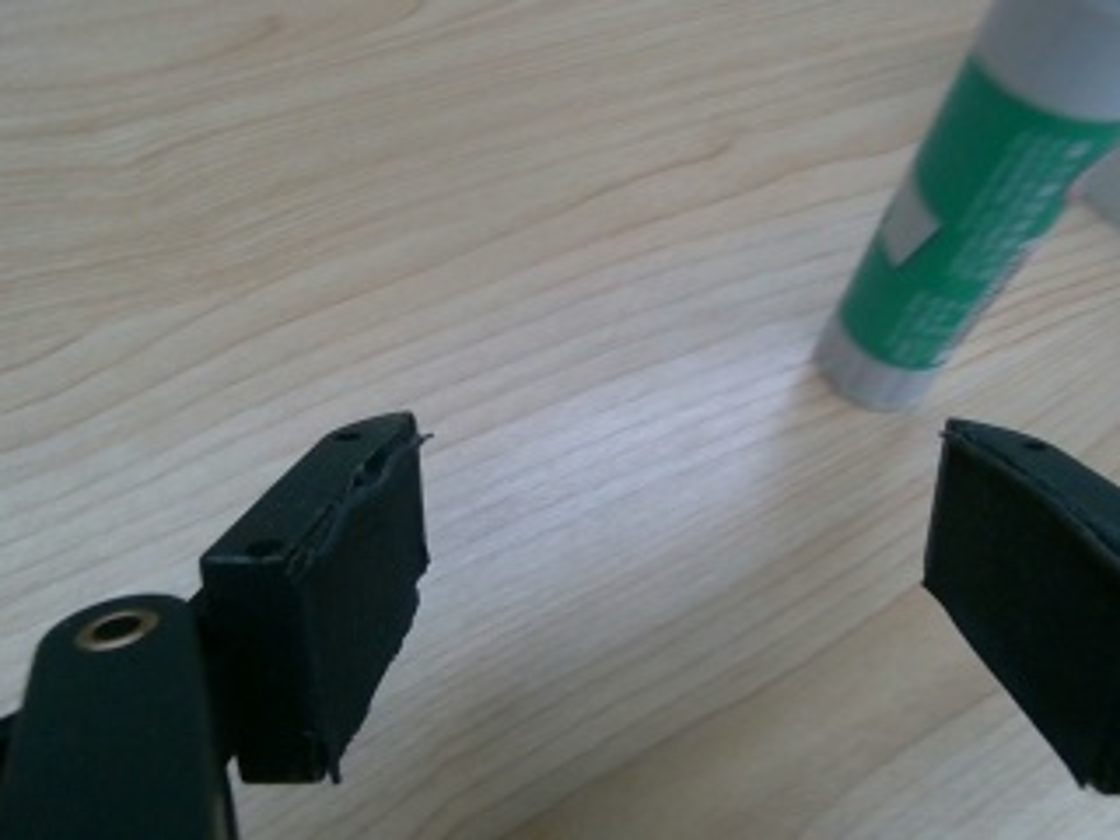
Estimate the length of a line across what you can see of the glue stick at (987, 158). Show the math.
Actual span ≈ 2.4 cm
Edges: (935, 117), (1059, 214)
Span in pixels = sqrt((1059 - 935)^2 + (214 - 117)^2) = 157 px
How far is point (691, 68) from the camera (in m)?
0.219
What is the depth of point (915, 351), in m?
0.144
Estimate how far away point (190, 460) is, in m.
0.140
